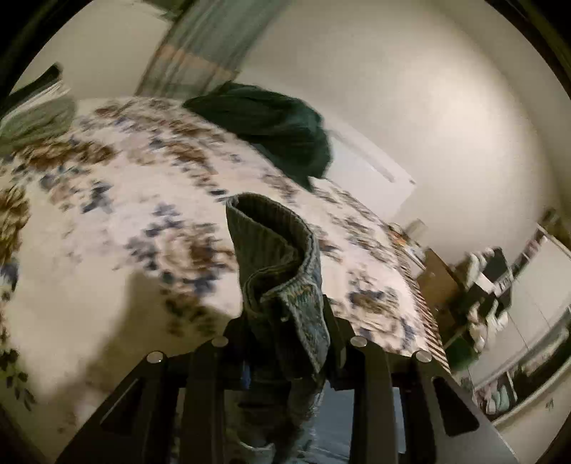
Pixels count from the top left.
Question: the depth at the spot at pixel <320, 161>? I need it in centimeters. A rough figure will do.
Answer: 112 centimeters, roughly.

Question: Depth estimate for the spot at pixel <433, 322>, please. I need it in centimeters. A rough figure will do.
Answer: Around 70 centimeters.

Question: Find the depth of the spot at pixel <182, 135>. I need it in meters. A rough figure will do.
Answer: 0.67 meters, roughly.

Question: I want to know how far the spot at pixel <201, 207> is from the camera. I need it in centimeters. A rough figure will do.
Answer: It's about 44 centimeters away.

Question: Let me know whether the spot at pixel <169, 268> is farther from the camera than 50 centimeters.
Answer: no

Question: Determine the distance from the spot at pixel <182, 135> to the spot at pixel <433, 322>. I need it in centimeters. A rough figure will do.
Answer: I'd say 123 centimeters.

